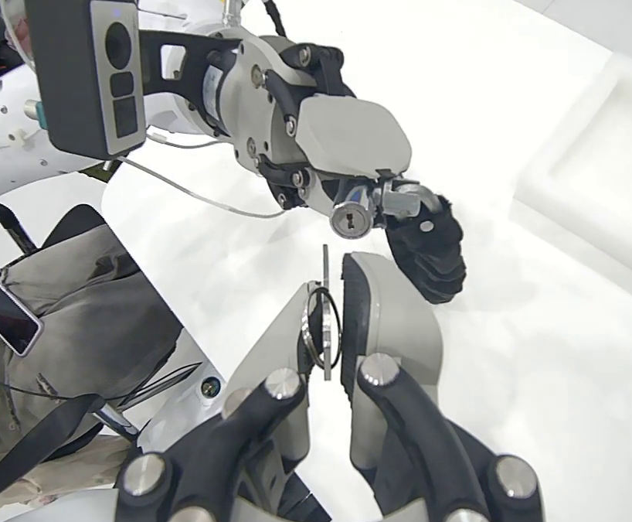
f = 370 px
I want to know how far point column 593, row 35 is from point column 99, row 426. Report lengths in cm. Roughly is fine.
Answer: I'd say 160 cm.
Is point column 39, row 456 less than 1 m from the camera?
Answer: Yep
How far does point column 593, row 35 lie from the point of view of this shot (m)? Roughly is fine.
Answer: The depth is 0.95 m.
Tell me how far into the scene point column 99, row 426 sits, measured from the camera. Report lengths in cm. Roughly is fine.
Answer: I'd say 83 cm.
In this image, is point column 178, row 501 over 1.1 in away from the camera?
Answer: Yep
